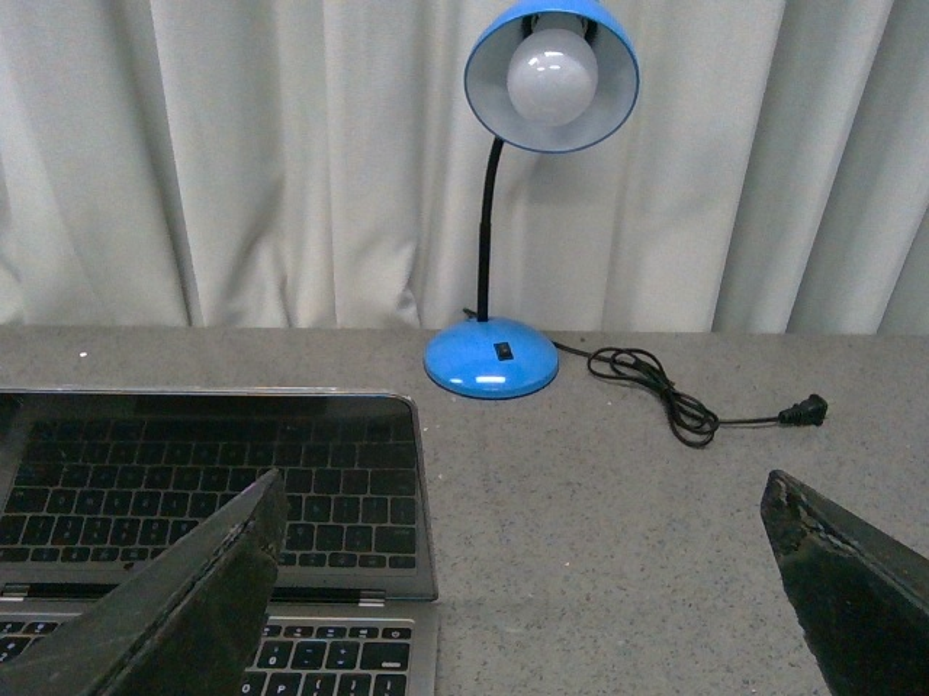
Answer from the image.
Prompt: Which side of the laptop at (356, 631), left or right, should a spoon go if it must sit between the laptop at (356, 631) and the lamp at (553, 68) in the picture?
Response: right

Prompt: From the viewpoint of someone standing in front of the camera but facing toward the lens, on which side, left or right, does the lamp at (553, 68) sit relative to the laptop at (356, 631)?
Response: left

